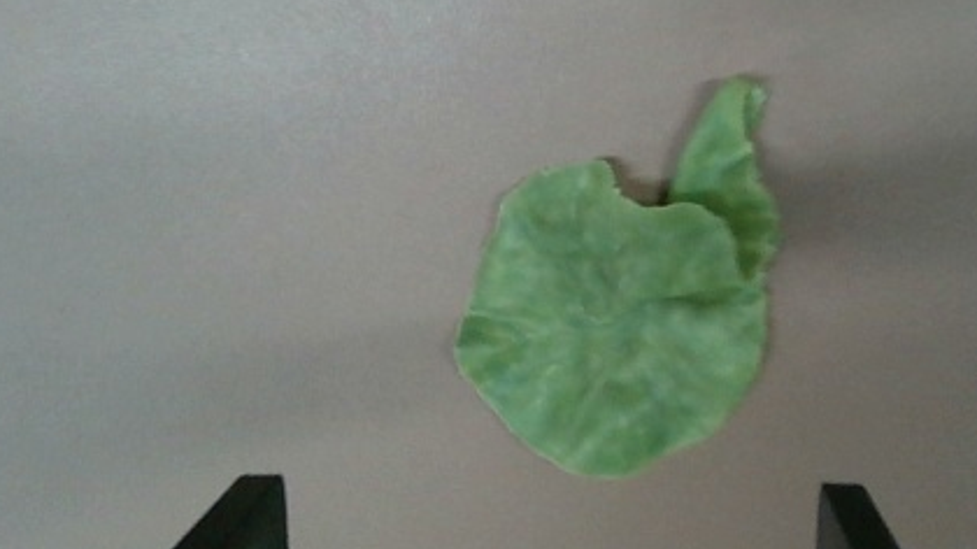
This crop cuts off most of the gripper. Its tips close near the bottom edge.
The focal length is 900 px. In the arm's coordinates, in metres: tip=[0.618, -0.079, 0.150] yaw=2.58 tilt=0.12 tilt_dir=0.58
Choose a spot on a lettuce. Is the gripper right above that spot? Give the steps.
Lettuce: pixel (617, 329)
Where the gripper would land: (600, 286)
Gap right in the image ≈ 0.005 m
Gap up in the image ≈ -0.018 m
Image right, in the arm's axes = (cos(yaw), sin(yaw)) = (cos(2.58), sin(2.58)) = (-0.846, 0.533)
Image up, in the arm's axes = (-sin(yaw), cos(yaw)) = (-0.533, -0.846)
Move = gap right × image right + gap up × image up = 0.005 × (-0.846, 0.533) + (-0.018) × (-0.533, -0.846) = (0.005, 0.018) m
New position = tip + move = (0.618, -0.079) + (0.005, 0.018) = (0.623, -0.061) m
Distance to move = √(0.005² + 0.018²) = 0.019 m
Lined up (within 0.02 m)? 0.019 < 0.02, so yes
